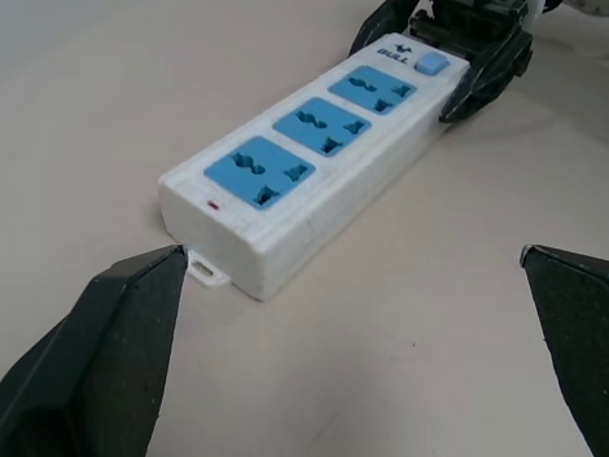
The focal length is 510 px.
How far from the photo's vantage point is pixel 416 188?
24.5 cm

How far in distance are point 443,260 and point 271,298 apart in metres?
0.074

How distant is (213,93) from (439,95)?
124 millimetres

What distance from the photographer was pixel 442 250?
0.716ft

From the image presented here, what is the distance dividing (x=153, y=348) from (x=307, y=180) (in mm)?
129

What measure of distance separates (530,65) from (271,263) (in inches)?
9.61

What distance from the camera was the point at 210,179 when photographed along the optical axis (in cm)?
20.2

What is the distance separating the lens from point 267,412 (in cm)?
16.6

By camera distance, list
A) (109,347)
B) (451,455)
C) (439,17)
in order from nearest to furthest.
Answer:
(109,347) → (451,455) → (439,17)

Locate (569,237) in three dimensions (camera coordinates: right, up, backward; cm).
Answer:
(11.9, -0.4, -22.8)

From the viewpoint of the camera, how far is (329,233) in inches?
8.48

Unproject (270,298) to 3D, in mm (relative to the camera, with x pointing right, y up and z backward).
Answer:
(-13, -27, -198)

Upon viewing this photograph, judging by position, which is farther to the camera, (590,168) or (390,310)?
(590,168)

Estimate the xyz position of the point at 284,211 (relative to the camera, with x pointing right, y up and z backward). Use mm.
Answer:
(-7, 6, -192)

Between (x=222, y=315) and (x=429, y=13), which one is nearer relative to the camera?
(x=222, y=315)

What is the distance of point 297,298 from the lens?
0.198 m

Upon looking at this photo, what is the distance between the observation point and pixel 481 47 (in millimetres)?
288

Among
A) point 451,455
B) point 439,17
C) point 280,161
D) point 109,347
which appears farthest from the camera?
point 439,17

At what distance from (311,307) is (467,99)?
0.142 m

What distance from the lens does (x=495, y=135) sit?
0.276m

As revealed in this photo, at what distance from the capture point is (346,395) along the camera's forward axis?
17.1cm

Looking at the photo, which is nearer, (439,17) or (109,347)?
(109,347)

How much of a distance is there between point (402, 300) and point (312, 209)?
0.050 m
